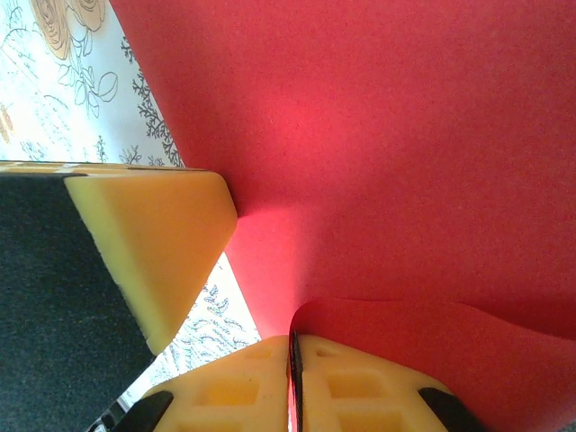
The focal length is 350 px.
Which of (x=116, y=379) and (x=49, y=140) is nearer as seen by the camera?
(x=116, y=379)

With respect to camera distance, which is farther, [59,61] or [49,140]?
[49,140]

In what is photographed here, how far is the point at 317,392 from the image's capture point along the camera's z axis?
0.062 meters

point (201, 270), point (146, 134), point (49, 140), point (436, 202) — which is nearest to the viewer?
point (436, 202)

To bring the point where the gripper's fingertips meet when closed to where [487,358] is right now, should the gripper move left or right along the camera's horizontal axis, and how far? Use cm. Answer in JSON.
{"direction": "right", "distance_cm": 3.0}

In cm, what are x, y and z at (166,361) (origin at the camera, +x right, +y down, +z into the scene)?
(-6.7, 7.9, 19.0)

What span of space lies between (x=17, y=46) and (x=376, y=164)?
212 millimetres

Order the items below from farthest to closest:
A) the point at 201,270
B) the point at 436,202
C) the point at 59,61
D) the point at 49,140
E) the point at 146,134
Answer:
the point at 49,140 → the point at 59,61 → the point at 146,134 → the point at 201,270 → the point at 436,202

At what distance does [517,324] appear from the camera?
0.052 metres

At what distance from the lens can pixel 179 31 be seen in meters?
0.083

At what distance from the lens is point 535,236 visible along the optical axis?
0.046 metres

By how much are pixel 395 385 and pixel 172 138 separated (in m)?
0.086

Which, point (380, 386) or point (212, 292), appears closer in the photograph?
point (380, 386)

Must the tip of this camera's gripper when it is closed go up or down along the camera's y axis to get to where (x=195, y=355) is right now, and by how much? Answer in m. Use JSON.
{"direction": "down", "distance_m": 0.026}

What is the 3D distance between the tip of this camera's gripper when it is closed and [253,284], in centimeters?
2.1

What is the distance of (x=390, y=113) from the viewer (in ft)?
0.177

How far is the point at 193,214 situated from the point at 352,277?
3.6 centimetres

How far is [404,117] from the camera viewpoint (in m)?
0.053

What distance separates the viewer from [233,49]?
0.073 metres

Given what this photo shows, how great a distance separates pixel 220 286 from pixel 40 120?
16.5cm

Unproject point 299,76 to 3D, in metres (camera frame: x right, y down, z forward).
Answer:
(0.002, -0.025, 0.064)

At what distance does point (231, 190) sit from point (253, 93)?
2.7 cm

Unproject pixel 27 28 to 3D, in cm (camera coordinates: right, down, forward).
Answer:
(-12.1, -8.6, 15.9)

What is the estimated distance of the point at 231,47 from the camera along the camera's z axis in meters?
0.073

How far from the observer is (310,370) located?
0.070m

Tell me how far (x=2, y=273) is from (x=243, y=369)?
44mm

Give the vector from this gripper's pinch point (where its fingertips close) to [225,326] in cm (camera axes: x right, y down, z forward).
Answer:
(-2.4, 0.3, 3.0)
